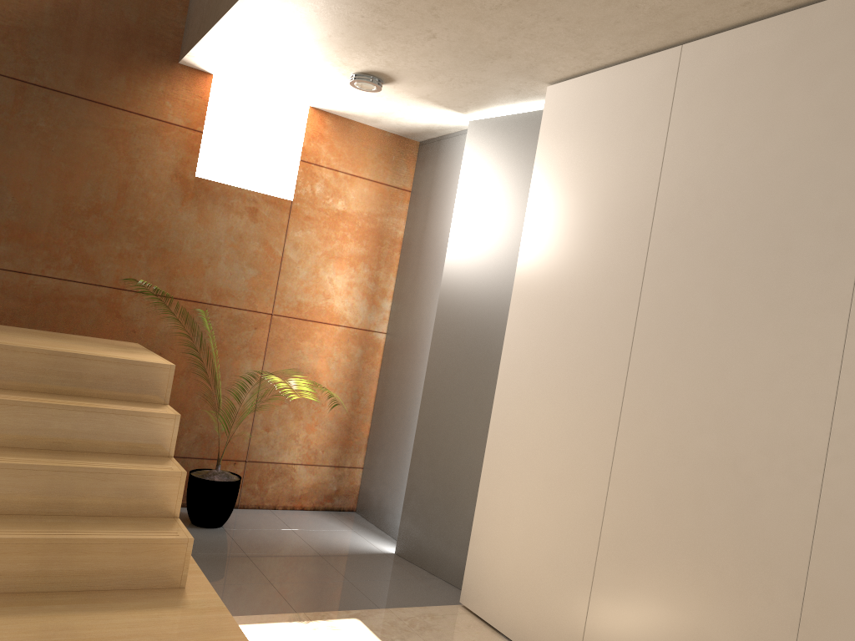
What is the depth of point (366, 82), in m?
3.886
